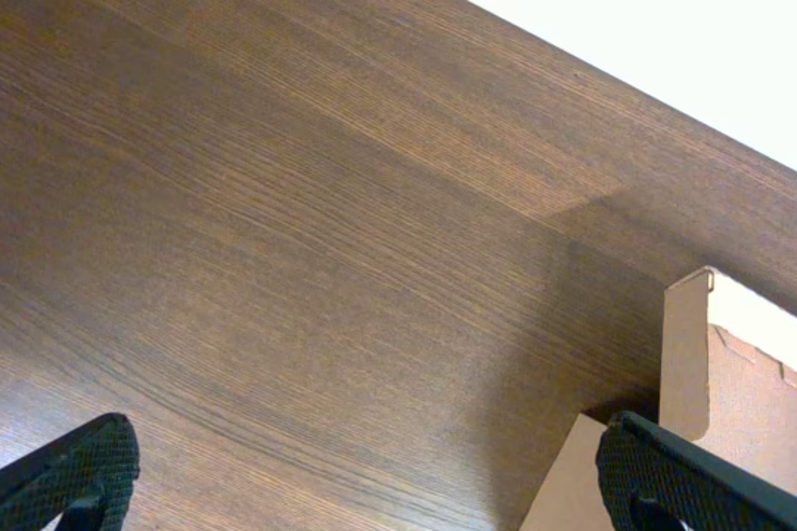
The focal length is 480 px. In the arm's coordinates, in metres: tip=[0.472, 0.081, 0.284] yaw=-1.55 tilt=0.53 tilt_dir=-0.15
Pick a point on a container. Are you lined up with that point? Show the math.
Container: at (684, 368)
Going straight down, the gripper lands at: (340, 332)
Error right in the picture ≈ 0.228 m
Error up in the picture ≈ -0.018 m
Picture right, in the arm's axes = (cos(yaw), sin(yaw)) = (cos(-1.55), sin(-1.55)) = (0.021, -1.000)
Picture up, in the arm's axes = (-sin(yaw), cos(yaw)) = (1.000, 0.021)
Move = error right · picture right + error up · picture up = 0.228 · (0.021, -1.000) + (-0.018) · (1.000, 0.021) = (-0.013, -0.228) m
Goal = tip + move = (0.472, 0.081) + (-0.013, -0.228) = (0.459, -0.147) m
Distance to move = √((-0.013)² + (-0.228)²) = 0.228 m
Lined up (within 0.02 m)? 0.228 ≥ 0.02, so no
